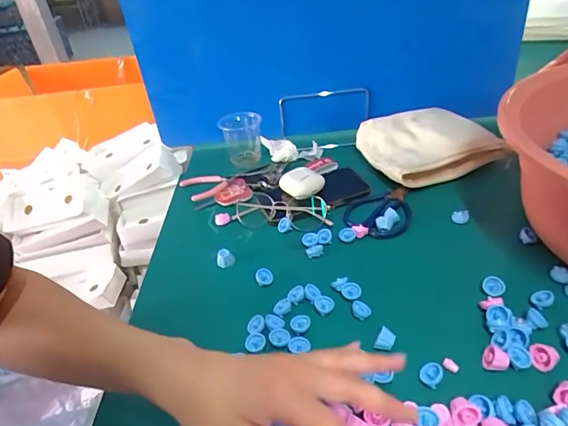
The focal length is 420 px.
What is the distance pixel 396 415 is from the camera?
0.263 metres

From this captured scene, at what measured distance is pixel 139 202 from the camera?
0.860 m

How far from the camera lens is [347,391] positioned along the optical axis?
10.18 inches

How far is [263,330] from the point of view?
400 millimetres

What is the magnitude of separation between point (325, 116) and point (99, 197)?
46.2 centimetres

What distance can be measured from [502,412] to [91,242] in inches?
29.90

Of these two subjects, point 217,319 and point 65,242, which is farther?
point 65,242

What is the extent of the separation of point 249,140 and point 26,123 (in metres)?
0.905

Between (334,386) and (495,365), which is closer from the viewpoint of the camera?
(334,386)

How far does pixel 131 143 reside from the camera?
968mm

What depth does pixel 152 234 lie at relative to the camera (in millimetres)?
820

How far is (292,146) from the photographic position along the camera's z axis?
2.150ft

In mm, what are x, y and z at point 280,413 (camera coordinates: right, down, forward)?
(-2, 118, 248)

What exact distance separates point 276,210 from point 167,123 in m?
0.290

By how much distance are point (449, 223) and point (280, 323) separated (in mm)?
245

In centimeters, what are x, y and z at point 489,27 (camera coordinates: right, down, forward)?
(34.2, -30.8, 70.0)

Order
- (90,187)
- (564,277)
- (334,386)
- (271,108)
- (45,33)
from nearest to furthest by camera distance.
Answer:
1. (334,386)
2. (564,277)
3. (271,108)
4. (90,187)
5. (45,33)

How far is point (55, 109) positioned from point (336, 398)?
1.256m

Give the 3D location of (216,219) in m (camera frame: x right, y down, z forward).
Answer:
(-0.089, 0.008, 0.553)

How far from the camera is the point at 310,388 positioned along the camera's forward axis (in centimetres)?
25.8

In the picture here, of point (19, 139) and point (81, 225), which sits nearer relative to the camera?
point (81, 225)

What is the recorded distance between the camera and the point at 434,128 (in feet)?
1.875

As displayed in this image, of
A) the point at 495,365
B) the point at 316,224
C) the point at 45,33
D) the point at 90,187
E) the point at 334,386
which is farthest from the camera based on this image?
the point at 45,33
